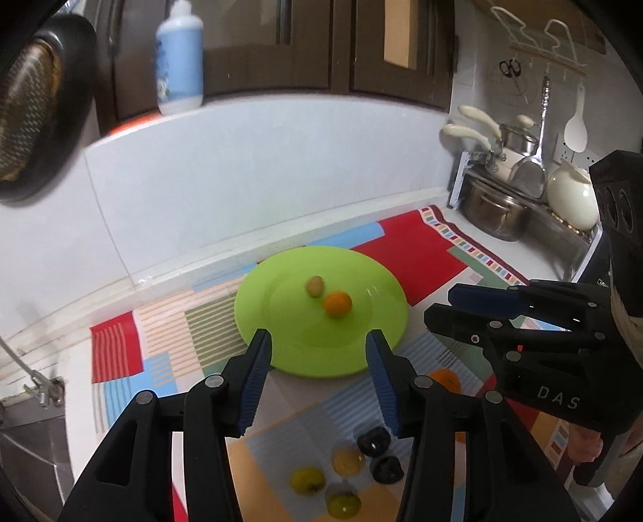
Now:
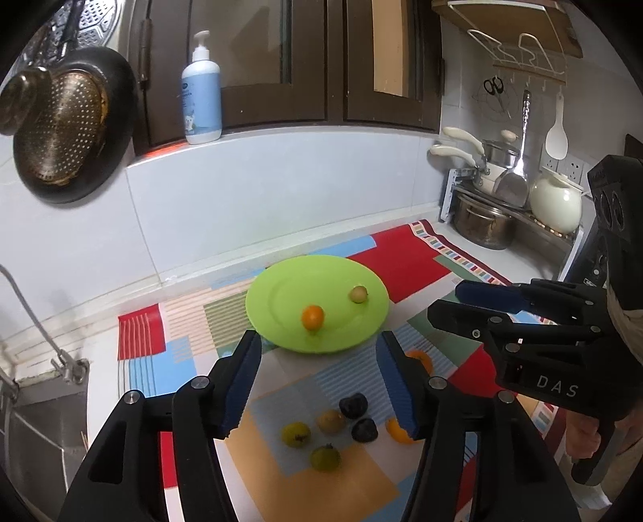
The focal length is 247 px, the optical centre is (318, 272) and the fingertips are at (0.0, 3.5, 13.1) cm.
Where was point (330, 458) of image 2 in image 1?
[349, 504]
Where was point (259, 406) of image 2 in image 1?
[260, 442]
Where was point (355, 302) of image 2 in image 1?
[364, 303]
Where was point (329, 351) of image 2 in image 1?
[338, 375]
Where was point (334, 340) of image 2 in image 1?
[342, 359]
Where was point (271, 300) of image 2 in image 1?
[265, 303]
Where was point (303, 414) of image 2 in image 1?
[313, 454]
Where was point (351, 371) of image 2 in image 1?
[365, 396]
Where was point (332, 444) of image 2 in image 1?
[352, 489]
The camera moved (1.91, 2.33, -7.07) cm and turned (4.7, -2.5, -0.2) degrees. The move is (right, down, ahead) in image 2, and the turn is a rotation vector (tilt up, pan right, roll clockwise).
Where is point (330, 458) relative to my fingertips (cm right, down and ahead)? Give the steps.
Same point in image 1: (349, 504)
Lens distortion: too large to triangulate
Depth ≈ 18.1 cm
Right of the camera ≈ 1.1 cm
Down from the camera ≈ 17.2 cm
From the fingertips = (right, down, depth) − fingertips = (1.1, 17.2, 18.1) − (0.0, 3.5, 13.1) = (1.1, 13.7, 5.0) cm
Would the fingertips close on that exact spot? no
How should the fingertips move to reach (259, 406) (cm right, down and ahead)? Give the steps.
Same point in image 1: (260, 442)
Lens distortion: too large to triangulate
Depth ≈ 24.6 cm
Right of the camera ≈ -6.8 cm
Down from the camera ≈ 15.2 cm
From the fingertips = (right, down, depth) − fingertips = (-6.8, 15.2, 24.6) − (0.0, 3.5, 13.1) = (-6.8, 11.7, 11.5) cm
Would the fingertips close on that exact spot? no
